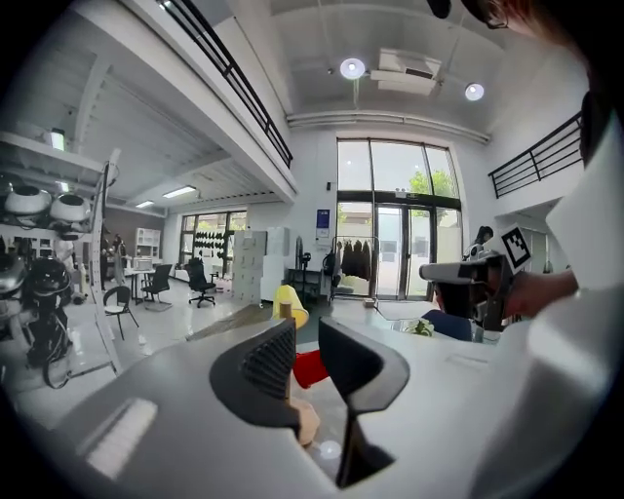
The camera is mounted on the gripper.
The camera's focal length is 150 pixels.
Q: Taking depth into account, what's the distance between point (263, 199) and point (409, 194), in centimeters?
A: 385.3 cm
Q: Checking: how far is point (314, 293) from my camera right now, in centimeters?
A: 309.7 cm
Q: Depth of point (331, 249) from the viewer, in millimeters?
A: 3356 mm
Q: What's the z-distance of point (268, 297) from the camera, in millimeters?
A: 3078 mm
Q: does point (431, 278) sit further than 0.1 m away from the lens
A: Yes
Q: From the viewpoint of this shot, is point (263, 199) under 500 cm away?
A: Yes
